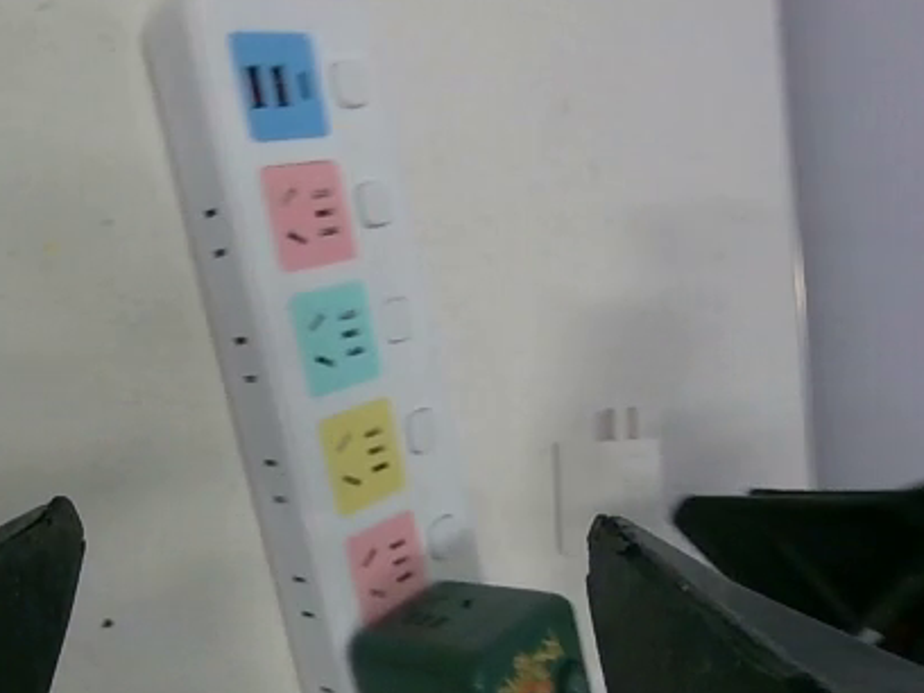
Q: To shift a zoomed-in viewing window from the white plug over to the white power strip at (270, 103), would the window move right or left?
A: left
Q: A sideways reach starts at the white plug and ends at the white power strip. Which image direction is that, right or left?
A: left
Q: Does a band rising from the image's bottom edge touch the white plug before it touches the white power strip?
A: yes
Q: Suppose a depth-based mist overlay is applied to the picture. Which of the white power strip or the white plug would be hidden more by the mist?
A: the white plug
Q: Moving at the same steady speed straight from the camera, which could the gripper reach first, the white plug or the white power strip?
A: the white power strip
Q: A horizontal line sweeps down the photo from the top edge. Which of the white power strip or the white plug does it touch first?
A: the white power strip
